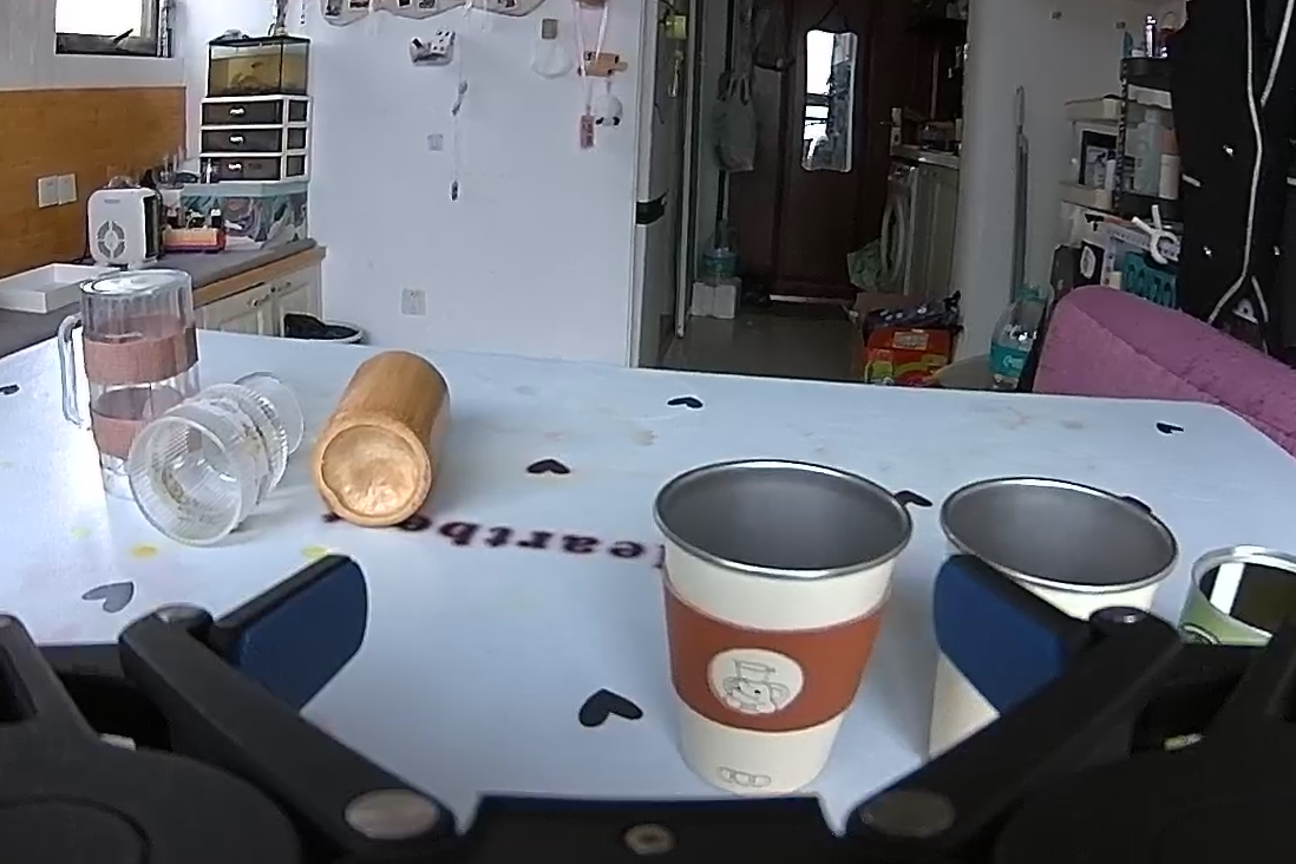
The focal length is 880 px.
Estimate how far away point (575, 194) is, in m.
2.581
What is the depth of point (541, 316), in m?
2.680
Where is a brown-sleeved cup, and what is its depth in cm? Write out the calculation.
Pixel: (746, 705)
Edges: (667, 635), (881, 615)
Size in pixels = √((881 − 667)² + (635 − 615)²) = 215 px
Physical size ≈ 6.7 cm
Depth = focal length × physical size / size in pixels = 880 × 6.7 / 215 = 27.4 cm
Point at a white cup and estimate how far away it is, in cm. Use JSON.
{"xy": [1081, 545], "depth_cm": 27.6}
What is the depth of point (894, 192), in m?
3.960
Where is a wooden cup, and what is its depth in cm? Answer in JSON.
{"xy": [373, 465], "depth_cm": 45.3}
